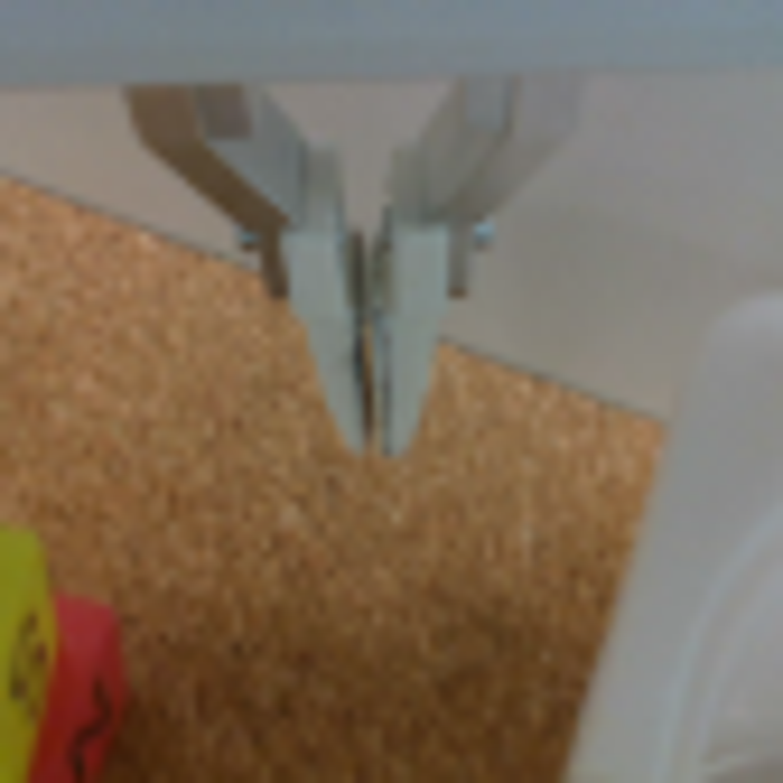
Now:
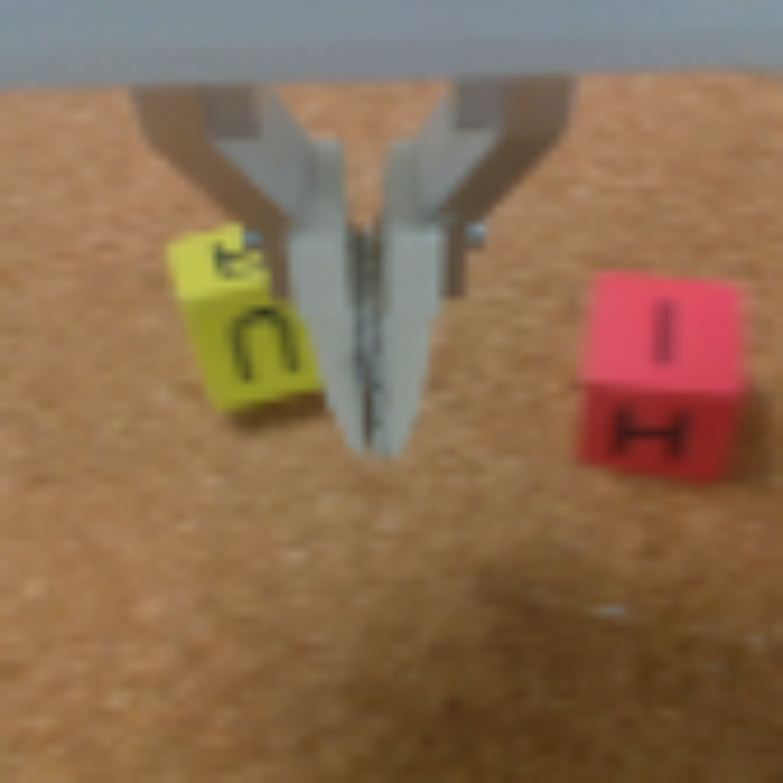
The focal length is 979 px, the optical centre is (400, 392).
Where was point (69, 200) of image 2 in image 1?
out of view
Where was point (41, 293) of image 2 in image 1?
out of view
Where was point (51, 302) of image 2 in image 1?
out of view
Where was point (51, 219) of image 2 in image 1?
out of view
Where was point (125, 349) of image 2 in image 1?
out of view
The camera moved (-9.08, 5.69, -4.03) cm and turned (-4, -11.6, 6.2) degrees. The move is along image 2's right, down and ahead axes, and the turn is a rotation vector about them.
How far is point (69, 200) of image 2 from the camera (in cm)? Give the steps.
Same point in image 1: out of view, so can't triangulate
Depth by eye ≈ 31.1 cm
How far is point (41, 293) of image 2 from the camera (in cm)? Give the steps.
Same point in image 1: out of view, so can't triangulate
Depth by eye ≈ 28.8 cm
